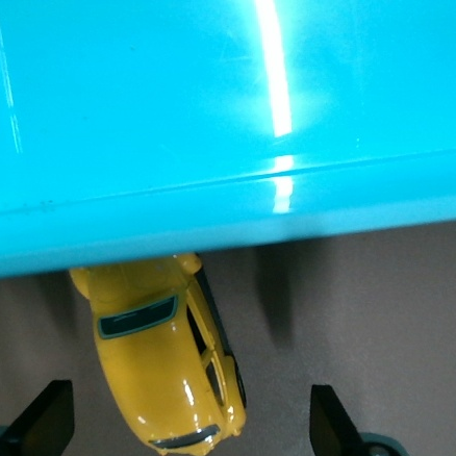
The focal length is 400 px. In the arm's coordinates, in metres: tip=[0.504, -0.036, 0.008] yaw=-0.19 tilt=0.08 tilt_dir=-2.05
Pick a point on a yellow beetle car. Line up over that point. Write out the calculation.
Yellow beetle car: at (169, 364)
Going straight down, the gripper lands at: (192, 406)
Gap right in the picture ≈ -0.005 m
Gap up in the picture ≈ 0.028 m
Picture right, in the arm's axes = (cos(yaw), sin(yaw)) = (cos(-0.19), sin(-0.19)) = (0.982, -0.189)
Picture up, in the arm's axes = (-sin(yaw), cos(yaw)) = (0.189, 0.982)
Move = gap right × picture right + gap up × picture up = -0.005 × (0.982, -0.189) + 0.028 × (0.189, 0.982) = (0.000, 0.028) m
Target = tip + move = (0.504, -0.036) + (0.000, 0.028) = (0.504, -0.008) m
Distance to move = √(0.000² + 0.028²) = 0.028 m
Lined up before moving (within 0.02 m)? 0.028 ≥ 0.02, so no
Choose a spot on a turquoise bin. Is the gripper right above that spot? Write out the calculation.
Turquoise bin: at (60, 134)
Going straight down, the gripper lands at: (192, 406)
Gap right in the picture ≈ -0.051 m
Gap up in the picture ≈ 0.110 m
Picture right, in the arm's axes = (cos(yaw), sin(yaw)) = (cos(-0.19), sin(-0.19)) = (0.982, -0.189)
Picture up, in the arm's axes = (-sin(yaw), cos(yaw)) = (0.189, 0.982)
Move = gap right × picture right + gap up × picture up = -0.051 × (0.982, -0.189) + 0.110 × (0.189, 0.982) = (-0.029, 0.118) m
Target = tip + move = (0.504, -0.036) + (-0.029, 0.118) = (0.475, 0.082) m
Distance to move = √((-0.029)² + 0.118²) = 0.122 m
Lined up (within 0.02 m)? 0.122 ≥ 0.02, so no
